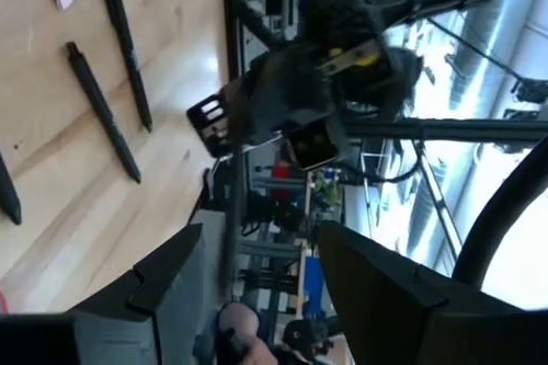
How much reach is still needed along the approach axis to get level with the slim black pen seen at (78, 63)?
(A) 15 centimeters
(B) 10 centimeters
(C) 4 centimeters
(D) 7 centimeters
(A) 15 centimeters

To center the slim black pen seen at (78, 63) on the gripper's axis, what sideways and vertical motion is required?
(A) left by 11 centimeters, then down by 4 centimeters
(B) left by 11 centimeters, then up by 4 centimeters
(C) right by 11 centimeters, then down by 4 centimeters
(D) right by 11 centimeters, then up by 4 centimeters
(B) left by 11 centimeters, then up by 4 centimeters

